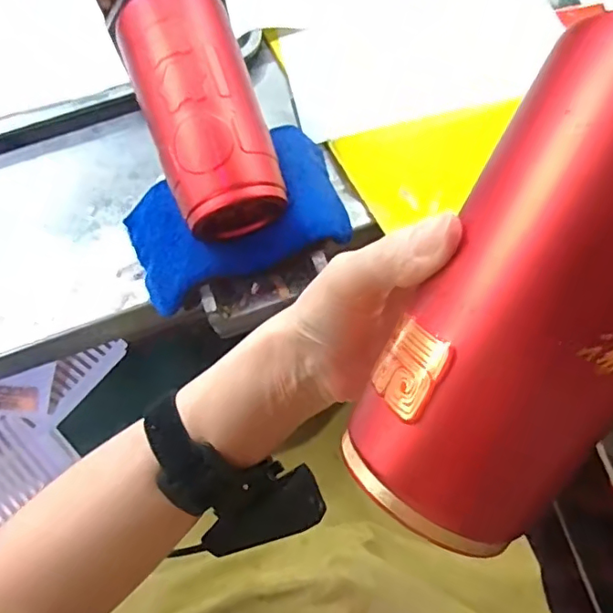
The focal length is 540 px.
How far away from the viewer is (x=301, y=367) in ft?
0.871

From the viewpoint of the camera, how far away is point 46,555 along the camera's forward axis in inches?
10.80

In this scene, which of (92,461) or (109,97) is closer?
(92,461)

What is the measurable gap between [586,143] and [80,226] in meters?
0.440

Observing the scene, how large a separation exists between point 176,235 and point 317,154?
14.0cm

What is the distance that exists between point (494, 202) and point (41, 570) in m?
0.275

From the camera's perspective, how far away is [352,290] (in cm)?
21.2

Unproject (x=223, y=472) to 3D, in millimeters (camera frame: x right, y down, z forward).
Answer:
(-43, 87, 282)

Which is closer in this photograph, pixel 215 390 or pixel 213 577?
pixel 215 390

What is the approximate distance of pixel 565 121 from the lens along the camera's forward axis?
0.167 metres

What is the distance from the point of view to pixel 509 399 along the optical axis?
0.573 feet

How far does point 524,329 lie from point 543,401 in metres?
0.024

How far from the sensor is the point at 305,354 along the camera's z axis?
0.261m

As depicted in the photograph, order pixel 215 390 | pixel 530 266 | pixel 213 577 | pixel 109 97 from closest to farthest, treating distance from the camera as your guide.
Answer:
pixel 530 266 → pixel 215 390 → pixel 213 577 → pixel 109 97

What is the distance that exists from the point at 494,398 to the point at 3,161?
52.0 centimetres

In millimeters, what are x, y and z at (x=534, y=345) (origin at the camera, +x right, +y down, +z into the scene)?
(73, 13, 170)

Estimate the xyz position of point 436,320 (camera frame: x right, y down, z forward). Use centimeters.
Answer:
(4.5, 0.5, 18.6)

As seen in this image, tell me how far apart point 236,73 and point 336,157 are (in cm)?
12.9

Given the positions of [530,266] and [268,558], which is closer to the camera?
[530,266]

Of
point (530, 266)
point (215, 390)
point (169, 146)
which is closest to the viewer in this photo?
point (530, 266)

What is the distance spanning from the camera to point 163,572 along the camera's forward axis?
45.4cm

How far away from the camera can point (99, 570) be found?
280mm

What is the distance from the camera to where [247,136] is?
0.391 metres
